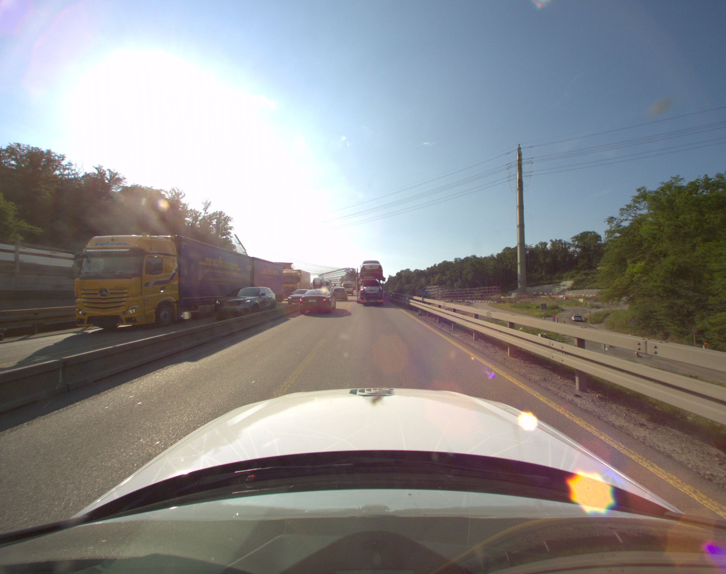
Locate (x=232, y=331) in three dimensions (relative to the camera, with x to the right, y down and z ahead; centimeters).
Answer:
(-466, 158, 934)

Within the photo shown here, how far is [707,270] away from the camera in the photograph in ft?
100

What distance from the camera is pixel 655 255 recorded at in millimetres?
48575

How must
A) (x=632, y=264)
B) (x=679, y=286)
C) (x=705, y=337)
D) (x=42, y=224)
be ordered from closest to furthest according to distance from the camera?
1. (x=705, y=337)
2. (x=679, y=286)
3. (x=632, y=264)
4. (x=42, y=224)

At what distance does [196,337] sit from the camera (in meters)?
7.42

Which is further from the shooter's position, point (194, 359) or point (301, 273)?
point (301, 273)

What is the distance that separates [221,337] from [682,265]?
49.7 m

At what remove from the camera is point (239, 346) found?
7417mm

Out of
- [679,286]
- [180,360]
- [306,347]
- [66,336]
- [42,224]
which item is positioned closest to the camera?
[180,360]

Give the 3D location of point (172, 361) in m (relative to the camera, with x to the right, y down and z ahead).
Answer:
(-4.20, 1.61, 5.83)

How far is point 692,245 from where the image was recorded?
35.8 meters

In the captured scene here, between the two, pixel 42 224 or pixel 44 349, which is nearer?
pixel 44 349

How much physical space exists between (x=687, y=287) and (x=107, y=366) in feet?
167

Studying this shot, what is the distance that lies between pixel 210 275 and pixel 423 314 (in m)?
11.9

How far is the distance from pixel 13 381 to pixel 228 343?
416 centimetres

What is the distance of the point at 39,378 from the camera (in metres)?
3.87

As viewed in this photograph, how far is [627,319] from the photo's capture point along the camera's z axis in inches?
1834

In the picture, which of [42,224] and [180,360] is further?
[42,224]

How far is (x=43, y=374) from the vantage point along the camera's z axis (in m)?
3.89

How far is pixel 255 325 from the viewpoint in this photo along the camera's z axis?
11372 millimetres

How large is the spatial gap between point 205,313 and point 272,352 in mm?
10344

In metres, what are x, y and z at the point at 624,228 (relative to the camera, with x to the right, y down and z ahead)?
(46.81, -10.34, 49.56)

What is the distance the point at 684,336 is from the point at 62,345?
176ft
